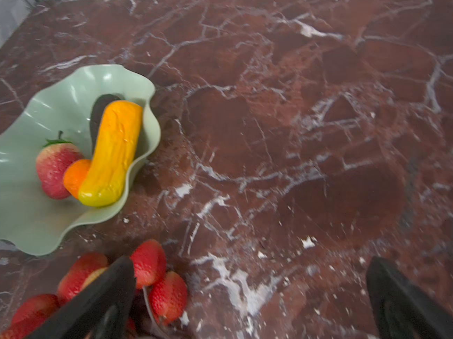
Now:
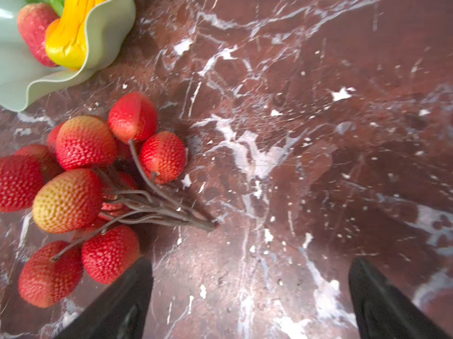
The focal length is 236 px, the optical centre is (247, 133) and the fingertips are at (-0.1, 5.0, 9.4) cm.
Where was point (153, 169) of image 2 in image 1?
[162, 314]
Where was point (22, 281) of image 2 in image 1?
out of view
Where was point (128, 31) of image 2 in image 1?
[137, 172]
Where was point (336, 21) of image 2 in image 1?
[300, 186]
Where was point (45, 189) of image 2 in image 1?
out of view
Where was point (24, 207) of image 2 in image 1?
out of view
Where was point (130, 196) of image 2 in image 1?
out of view
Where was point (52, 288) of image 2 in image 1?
out of view
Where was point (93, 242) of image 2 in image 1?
out of view
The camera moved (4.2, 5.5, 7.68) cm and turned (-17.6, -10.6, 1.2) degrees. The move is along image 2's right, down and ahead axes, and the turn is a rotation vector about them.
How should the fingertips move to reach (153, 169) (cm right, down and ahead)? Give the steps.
In image 1: (162, 314)
Lens distortion: small
Corrected for the turn = (162, 314) rotated by (17.6, 10.6, -1.2) degrees = (220, 215)
Disparity in x = 220 - 153 = 67 px
Pixels from centre = 220 - 247 = -27 px
Depth = (focal length * move right - pixels from centre * move ahead) / disparity = (236 * 4.2 - (-27) * 7.68) / 67 = (991.2 - (-207.36)) / 67 = 1198.56 / 67 = 17.9 cm
Right of the camera ~ -7.2 cm
Down from the camera ~ 2.5 cm
From the fingertips = (right, down, depth) - fingertips = (-7.2, 2.5, 17.9) - (-0.1, 5.0, 9.4) = (-7.1, -2.5, 8.5) cm
Would closing now pinch that exact spot? no
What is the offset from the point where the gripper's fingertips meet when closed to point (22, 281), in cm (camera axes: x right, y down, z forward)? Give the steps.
In image 1: out of view, so can't triangulate
Estimated depth ~ 15.8 cm
Right of the camera ~ -15.1 cm
Down from the camera ~ 9.3 cm
From the fingertips = (right, down, depth) - fingertips = (-15.1, 9.3, 15.8) - (-0.1, 5.0, 9.4) = (-15.0, 4.3, 6.4) cm
Would closing now pinch that exact spot? no
